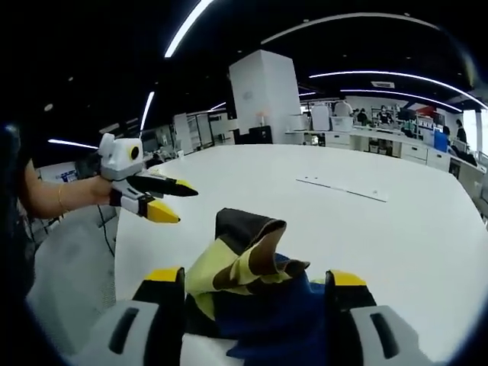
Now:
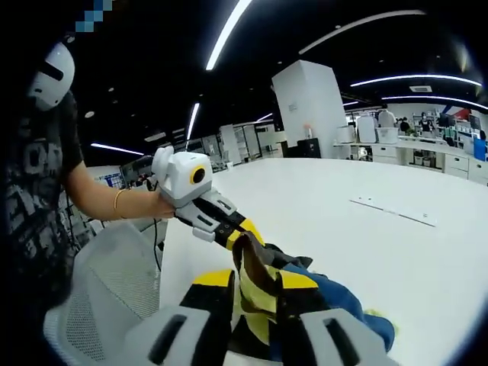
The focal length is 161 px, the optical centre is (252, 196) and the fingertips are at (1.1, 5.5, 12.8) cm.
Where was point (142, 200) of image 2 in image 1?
[86, 186]
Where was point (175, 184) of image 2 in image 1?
[117, 161]
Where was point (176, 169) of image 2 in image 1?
[117, 148]
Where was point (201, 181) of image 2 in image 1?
[137, 159]
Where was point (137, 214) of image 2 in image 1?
[82, 203]
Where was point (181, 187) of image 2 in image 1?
[122, 165]
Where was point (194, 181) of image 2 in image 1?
[131, 158]
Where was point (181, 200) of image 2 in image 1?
[119, 172]
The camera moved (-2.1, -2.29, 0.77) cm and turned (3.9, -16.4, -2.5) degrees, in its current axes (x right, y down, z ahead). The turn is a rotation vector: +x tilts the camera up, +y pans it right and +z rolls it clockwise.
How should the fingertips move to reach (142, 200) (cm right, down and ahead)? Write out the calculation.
Match in image 1: (86, 186)
Lens distortion: too large to triangulate
Depth ≈ 23.5 cm
Right of the camera ≈ -19.3 cm
Down from the camera ≈ 0.6 cm
From the fingertips = (right, down, depth) − fingertips = (-19.3, 0.6, 23.5) − (1.1, 5.5, 12.8) = (-20.4, -4.9, 10.7) cm
Would closing now pinch that exact spot? no
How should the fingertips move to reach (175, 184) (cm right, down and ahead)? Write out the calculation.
Match in image 1: (117, 161)
Lens distortion: too large to triangulate
Depth ≈ 18.7 cm
Right of the camera ≈ -9.7 cm
Down from the camera ≈ -1.6 cm
From the fingertips = (right, down, depth) − fingertips = (-9.7, -1.6, 18.7) − (1.1, 5.5, 12.8) = (-10.8, -7.1, 5.9) cm
Would closing now pinch that exact spot? no
